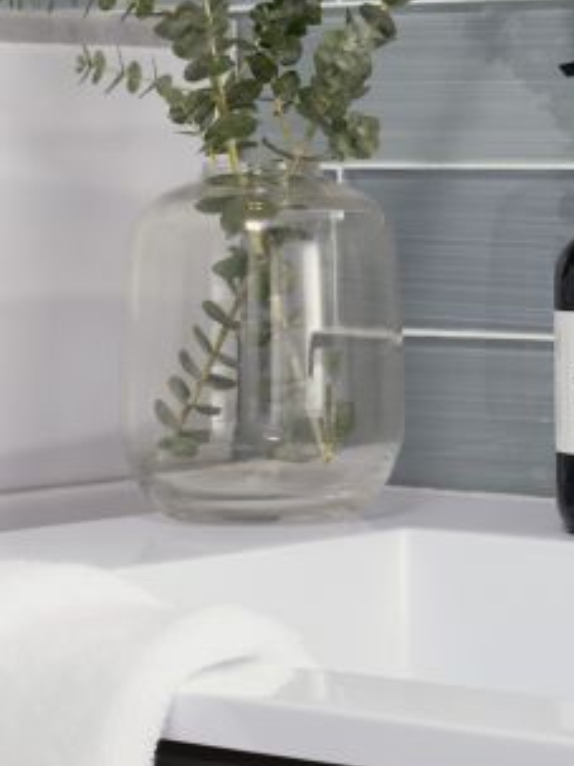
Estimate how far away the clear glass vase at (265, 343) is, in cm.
152.9
